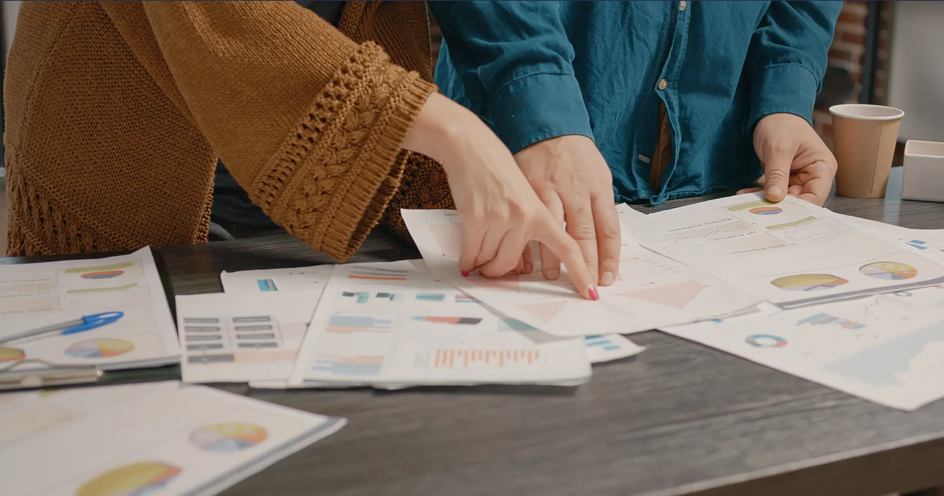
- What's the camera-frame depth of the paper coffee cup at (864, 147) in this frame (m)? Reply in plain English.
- In this image, the depth of the paper coffee cup at (864, 147) is roughly 1.138 metres.
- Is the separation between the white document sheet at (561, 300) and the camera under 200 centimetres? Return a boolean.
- True
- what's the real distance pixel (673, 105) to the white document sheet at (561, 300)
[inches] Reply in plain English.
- The segment joining pixel (673, 105) and the white document sheet at (561, 300) has a length of 15.5 inches.
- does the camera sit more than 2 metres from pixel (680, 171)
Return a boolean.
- False
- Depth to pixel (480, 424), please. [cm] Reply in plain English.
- The distance from the camera to pixel (480, 424) is 69.1 centimetres.
